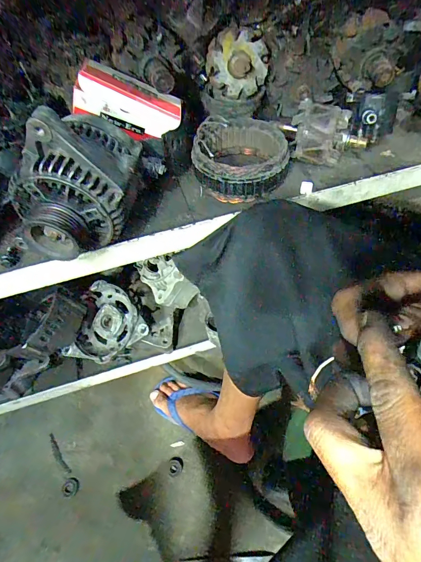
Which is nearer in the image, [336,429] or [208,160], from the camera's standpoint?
[336,429]

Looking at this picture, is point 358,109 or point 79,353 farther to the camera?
point 79,353

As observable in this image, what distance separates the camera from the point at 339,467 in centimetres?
15.4

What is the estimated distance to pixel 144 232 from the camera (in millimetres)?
425

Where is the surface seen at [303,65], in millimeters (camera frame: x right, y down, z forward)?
(140, -326, 523)

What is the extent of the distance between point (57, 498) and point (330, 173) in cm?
78.4

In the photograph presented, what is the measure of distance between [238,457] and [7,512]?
1.526 feet

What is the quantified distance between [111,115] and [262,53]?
247 mm

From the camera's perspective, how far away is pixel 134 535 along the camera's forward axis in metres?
0.642

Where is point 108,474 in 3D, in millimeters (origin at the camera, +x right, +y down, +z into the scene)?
(-210, 397, 710)

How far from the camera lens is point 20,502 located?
26.99 inches

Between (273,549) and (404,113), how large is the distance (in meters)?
0.746

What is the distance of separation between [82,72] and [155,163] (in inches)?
4.92

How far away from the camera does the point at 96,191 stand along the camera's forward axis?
34.9cm

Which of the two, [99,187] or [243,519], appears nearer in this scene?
[99,187]

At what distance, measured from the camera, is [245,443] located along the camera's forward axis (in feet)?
2.177

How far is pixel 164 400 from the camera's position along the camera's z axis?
739 millimetres

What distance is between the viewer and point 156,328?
0.673 m

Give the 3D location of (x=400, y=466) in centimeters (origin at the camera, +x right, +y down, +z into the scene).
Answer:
(7.4, 7.2, 13.4)

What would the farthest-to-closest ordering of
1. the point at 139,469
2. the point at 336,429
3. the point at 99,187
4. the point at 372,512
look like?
the point at 139,469
the point at 99,187
the point at 336,429
the point at 372,512

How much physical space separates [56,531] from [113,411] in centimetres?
23.2

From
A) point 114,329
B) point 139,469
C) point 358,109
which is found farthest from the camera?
point 139,469

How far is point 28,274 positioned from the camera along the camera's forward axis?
0.426m
